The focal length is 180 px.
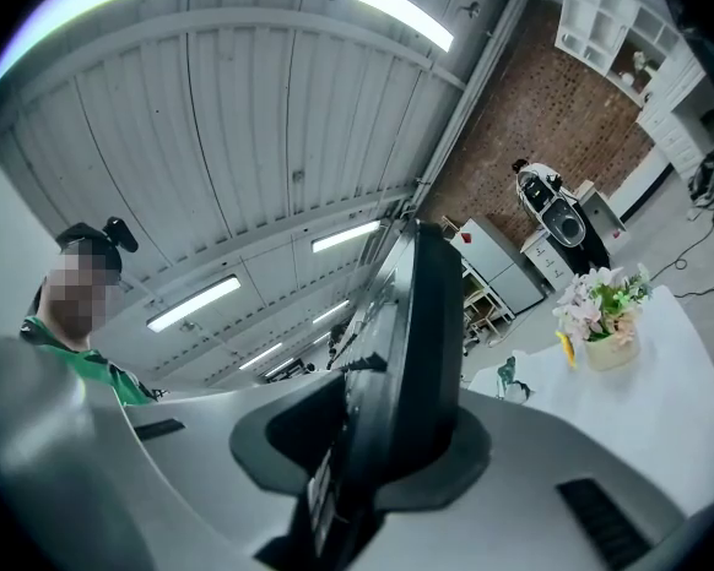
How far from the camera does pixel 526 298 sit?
197.8 centimetres

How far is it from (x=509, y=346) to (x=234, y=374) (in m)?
6.233

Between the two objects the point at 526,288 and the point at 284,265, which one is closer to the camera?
the point at 526,288

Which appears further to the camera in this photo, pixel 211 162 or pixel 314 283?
pixel 314 283

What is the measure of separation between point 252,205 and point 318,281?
246.8cm

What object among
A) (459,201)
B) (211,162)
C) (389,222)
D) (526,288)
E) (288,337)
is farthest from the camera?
(288,337)

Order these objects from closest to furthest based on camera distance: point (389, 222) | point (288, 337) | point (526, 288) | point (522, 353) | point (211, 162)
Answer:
point (522, 353), point (211, 162), point (526, 288), point (389, 222), point (288, 337)

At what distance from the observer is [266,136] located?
1.257m

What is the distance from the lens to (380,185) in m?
2.760

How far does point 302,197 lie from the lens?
2.081 meters

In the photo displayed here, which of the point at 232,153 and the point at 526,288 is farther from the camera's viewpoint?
the point at 526,288

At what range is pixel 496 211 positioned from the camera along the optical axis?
232.5 cm

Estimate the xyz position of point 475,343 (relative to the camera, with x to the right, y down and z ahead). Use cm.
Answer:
(195.2, 97.7, 266.0)

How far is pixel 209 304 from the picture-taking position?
2.361m

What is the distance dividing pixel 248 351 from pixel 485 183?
6.359 metres

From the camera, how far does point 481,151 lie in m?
2.034

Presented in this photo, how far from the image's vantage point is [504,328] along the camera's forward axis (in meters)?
2.218

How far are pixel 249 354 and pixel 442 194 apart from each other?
19.834 feet

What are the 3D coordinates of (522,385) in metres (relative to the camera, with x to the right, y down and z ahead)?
(0.425, 0.263, 0.345)

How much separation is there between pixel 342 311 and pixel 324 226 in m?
3.388

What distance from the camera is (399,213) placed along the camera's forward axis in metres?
3.403

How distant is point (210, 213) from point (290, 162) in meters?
0.938

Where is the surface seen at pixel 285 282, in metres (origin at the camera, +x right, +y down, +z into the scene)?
(-1.314, -0.054, 3.273)
